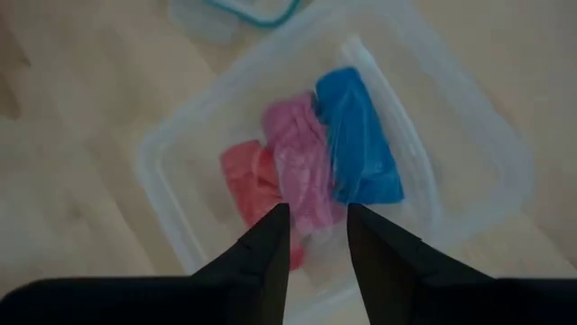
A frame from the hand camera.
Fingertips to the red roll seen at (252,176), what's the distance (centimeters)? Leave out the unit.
13.0
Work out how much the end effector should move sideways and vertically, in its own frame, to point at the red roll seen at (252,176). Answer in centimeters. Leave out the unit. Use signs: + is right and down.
(-4.0, 3.5)
